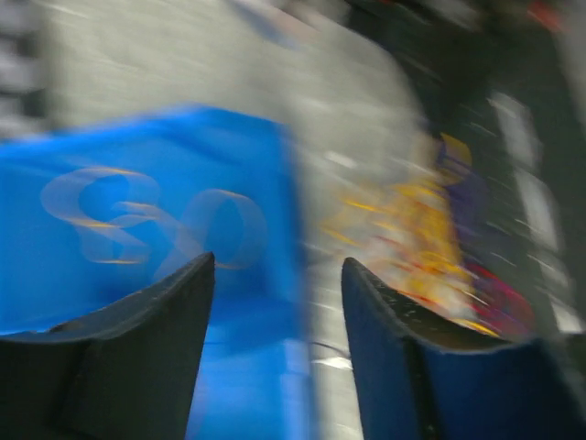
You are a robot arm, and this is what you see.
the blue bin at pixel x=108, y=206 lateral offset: left 0.182 metres
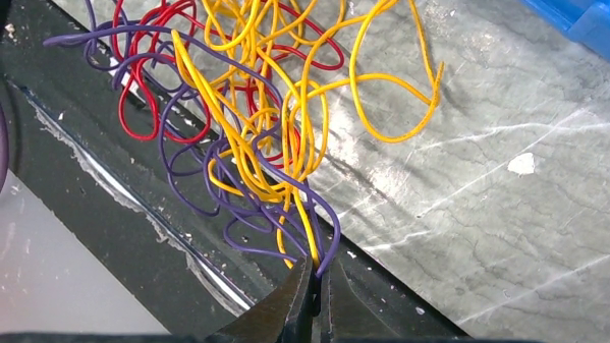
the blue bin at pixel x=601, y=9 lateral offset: right 0.073 metres
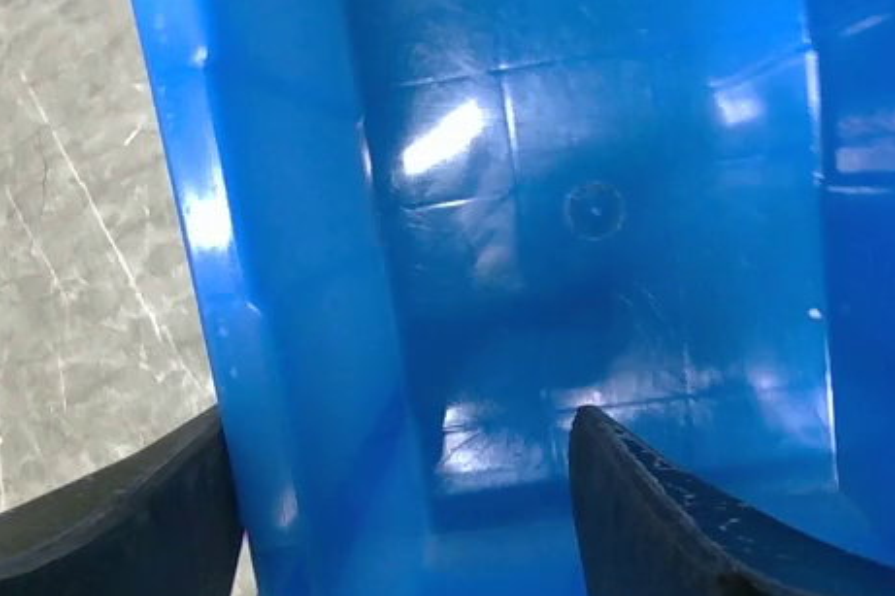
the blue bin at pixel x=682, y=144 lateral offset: right 0.070 metres
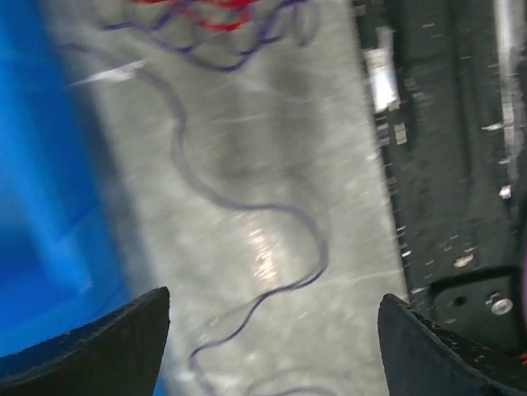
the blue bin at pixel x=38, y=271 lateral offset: left 0.130 metres
